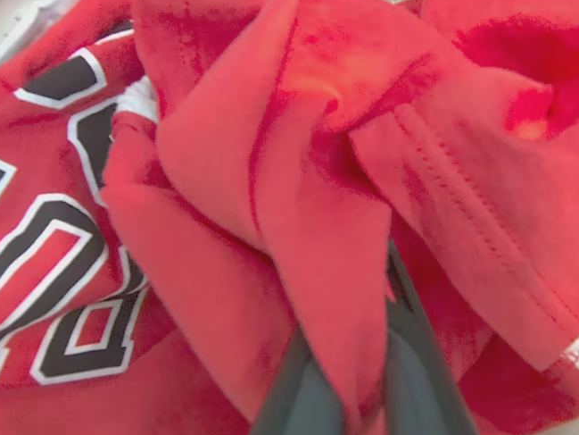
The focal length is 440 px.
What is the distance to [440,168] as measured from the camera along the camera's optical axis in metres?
0.097

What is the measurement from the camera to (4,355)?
0.429ft

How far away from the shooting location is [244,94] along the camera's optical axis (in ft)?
0.321

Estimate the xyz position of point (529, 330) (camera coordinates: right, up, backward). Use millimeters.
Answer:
(58, -27, -98)

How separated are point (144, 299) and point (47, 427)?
4.6cm

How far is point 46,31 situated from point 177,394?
121 mm

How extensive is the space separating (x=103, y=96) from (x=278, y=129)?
0.273 feet

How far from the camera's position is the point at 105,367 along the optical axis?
0.464 ft

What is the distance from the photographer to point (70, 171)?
0.466 ft

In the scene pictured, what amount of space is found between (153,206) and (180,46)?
5.1cm

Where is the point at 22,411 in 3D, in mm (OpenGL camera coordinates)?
(-72, -52, -125)

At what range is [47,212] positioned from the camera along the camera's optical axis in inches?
5.31

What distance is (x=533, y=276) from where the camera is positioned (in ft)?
0.316

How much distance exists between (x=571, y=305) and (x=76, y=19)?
173 millimetres

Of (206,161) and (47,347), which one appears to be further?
(47,347)

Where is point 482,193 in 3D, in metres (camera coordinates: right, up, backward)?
(0.046, 0.006, -0.098)

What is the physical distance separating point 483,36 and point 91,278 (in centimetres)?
13.9

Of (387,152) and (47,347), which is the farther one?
(47,347)

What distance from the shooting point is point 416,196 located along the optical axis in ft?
0.324

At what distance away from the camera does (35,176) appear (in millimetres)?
136
